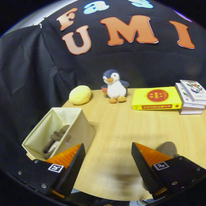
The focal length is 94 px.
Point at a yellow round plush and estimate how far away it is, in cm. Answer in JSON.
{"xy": [80, 94], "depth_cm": 60.7}
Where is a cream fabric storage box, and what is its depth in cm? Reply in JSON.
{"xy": [82, 128], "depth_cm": 32.6}
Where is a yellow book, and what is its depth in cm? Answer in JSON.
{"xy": [156, 98], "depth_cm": 44.8}
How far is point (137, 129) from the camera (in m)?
0.396
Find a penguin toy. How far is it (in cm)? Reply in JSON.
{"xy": [114, 85], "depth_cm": 54.5}
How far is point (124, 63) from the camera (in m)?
0.637
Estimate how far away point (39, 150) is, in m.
0.295
